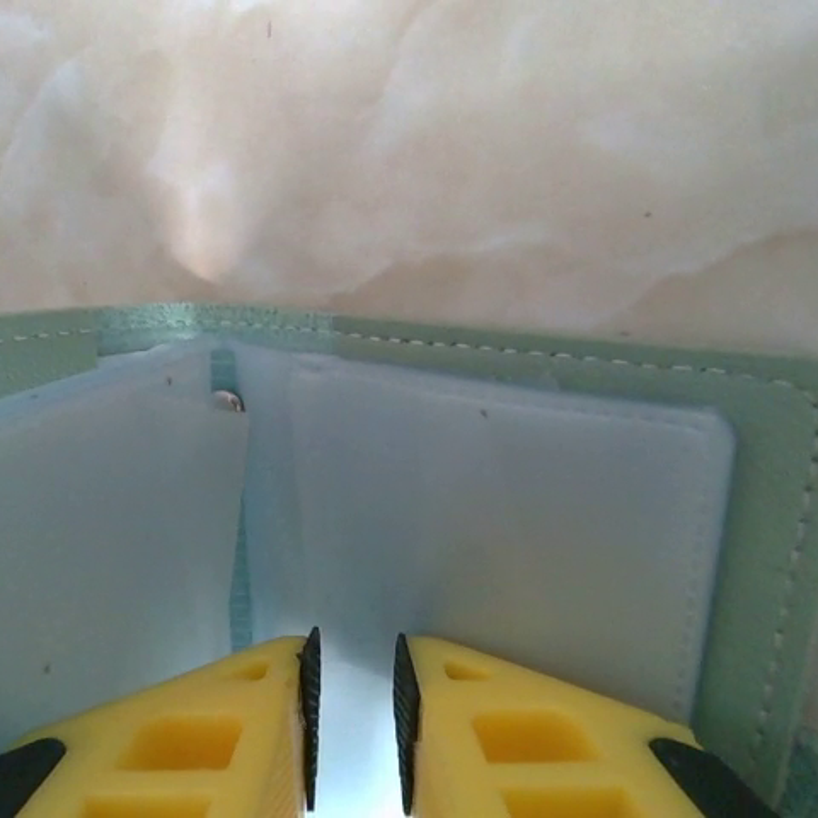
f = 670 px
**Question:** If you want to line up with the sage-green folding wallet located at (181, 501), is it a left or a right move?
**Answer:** From what I can see, left.

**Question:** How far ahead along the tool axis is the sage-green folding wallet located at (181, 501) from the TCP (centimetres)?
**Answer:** That'd be 0.6 cm.

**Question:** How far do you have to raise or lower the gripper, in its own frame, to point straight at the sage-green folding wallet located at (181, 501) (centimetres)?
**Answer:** Go 2.4 cm up.

